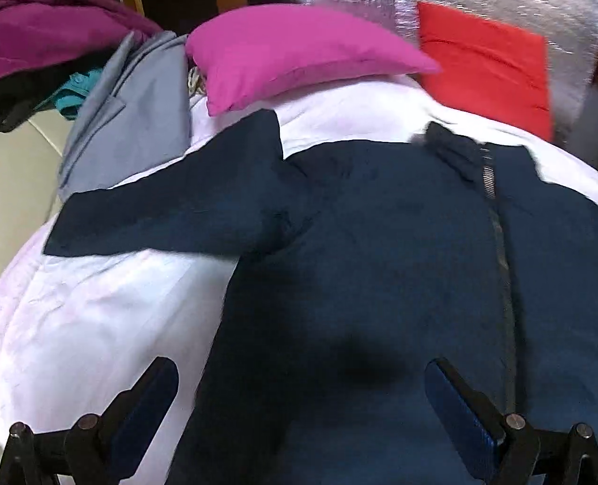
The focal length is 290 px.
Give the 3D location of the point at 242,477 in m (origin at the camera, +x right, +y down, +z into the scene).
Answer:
(-0.034, 0.137, 0.126)

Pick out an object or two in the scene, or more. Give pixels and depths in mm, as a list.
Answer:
- navy jacket (394, 283): 216 mm
- pink pillow (295, 48): 344 mm
- grey garment (130, 114): 410 mm
- zipper (501, 255): 230 mm

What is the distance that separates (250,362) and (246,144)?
0.195m

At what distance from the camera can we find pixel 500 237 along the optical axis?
9.62 inches

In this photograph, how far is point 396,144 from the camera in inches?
13.77

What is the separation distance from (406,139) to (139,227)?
1.264 feet

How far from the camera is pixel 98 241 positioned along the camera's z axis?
285 mm

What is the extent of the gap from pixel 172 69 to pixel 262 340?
517 millimetres

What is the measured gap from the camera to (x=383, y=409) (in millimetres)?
149

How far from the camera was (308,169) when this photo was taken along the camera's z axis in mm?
313

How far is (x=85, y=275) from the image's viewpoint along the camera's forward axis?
271mm

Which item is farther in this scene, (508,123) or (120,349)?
(508,123)

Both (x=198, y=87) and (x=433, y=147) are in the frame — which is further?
(x=198, y=87)

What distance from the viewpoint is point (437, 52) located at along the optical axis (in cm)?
55.2

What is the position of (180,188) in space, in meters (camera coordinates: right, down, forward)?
(-0.121, -0.057, 0.276)

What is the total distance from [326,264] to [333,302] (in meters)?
0.035

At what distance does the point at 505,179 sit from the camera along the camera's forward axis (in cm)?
28.4

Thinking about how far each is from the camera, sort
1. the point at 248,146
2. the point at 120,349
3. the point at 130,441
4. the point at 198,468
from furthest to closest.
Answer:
1. the point at 248,146
2. the point at 120,349
3. the point at 198,468
4. the point at 130,441
